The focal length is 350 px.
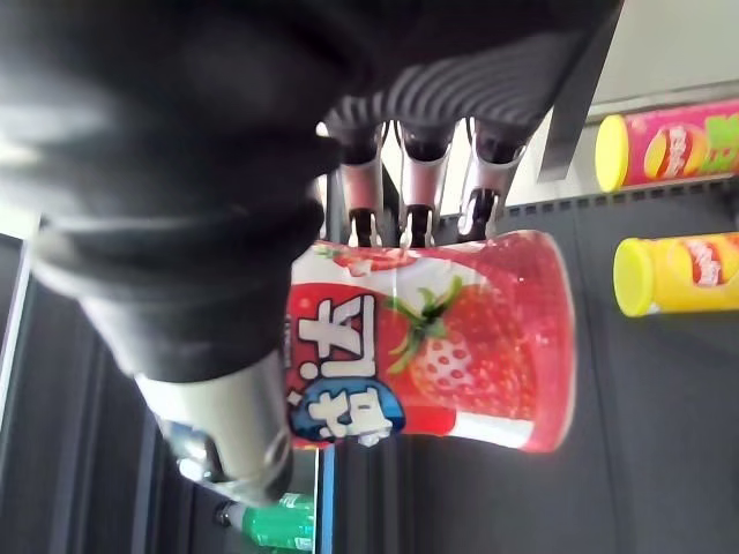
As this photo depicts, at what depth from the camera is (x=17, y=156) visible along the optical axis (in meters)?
0.042

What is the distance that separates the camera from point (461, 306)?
0.327ft

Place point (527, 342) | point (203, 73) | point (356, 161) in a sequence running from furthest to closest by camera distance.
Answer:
point (356, 161)
point (527, 342)
point (203, 73)

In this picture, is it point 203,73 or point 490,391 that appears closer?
point 203,73

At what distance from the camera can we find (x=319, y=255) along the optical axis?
108 mm

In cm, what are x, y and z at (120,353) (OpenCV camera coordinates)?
(-4.2, 1.1, 6.1)

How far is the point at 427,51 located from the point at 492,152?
7.1 cm

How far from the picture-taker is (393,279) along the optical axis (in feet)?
0.340

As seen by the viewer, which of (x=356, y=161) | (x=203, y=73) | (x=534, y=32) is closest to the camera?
(x=203, y=73)

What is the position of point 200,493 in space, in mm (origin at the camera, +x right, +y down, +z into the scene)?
(-318, 403, 689)

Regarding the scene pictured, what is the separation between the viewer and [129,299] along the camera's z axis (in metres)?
0.052

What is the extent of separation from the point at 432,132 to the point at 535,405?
89 mm

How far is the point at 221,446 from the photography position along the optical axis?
73mm

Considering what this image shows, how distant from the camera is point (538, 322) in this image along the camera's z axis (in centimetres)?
9.5

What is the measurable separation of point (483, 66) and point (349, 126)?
44 millimetres

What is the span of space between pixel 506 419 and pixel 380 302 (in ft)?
0.159

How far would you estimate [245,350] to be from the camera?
0.064 meters

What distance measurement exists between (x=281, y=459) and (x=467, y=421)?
2.08 inches

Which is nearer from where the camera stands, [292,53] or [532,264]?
[292,53]

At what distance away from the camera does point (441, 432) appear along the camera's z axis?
10.2 cm

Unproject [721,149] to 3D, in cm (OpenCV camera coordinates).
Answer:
(34.7, -13.7, 32.4)

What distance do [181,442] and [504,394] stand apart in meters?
0.081
